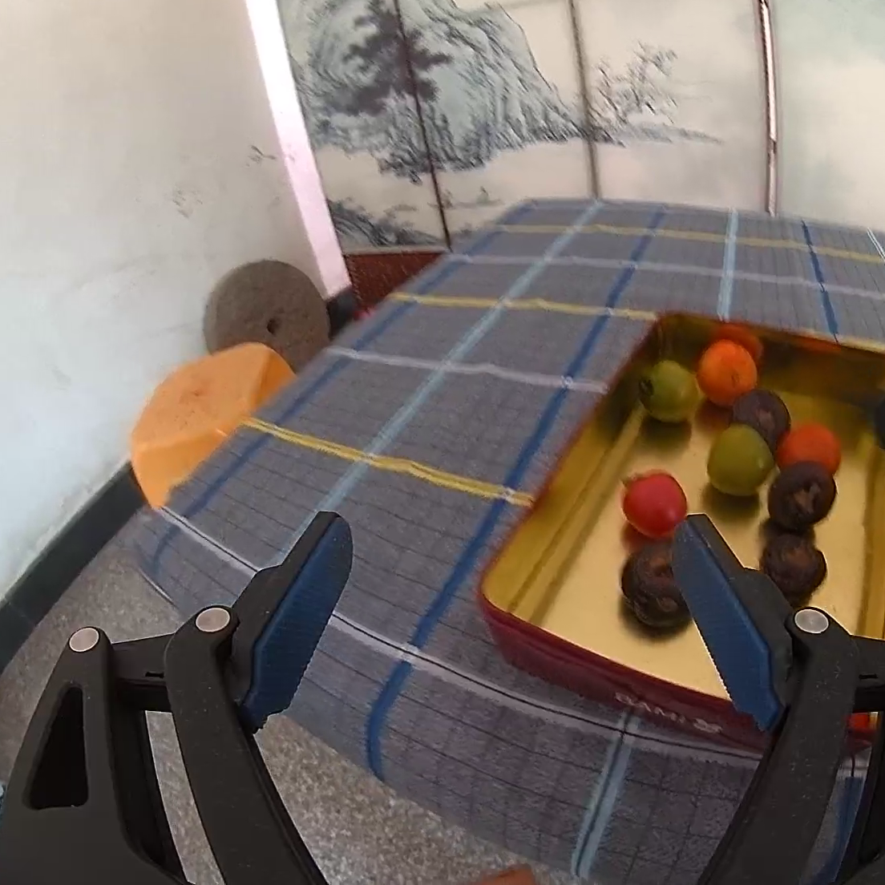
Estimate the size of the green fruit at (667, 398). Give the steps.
True size ~ 3.7 cm
Opposite edges: (656, 421), (684, 366)
Apparent size = sqrt((684 - 656)**2 + (421 - 366)**2) = 62 px
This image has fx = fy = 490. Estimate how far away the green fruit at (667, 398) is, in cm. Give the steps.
Depth = focal length * true size / apparent size = 490 * 3.7 / 62 = 29.2 cm
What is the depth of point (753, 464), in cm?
22.8
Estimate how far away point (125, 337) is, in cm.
112.3
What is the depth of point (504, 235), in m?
0.644
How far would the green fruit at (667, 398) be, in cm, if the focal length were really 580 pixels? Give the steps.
Depth = focal length * true size / apparent size = 580 * 3.7 / 62 = 34.6 cm
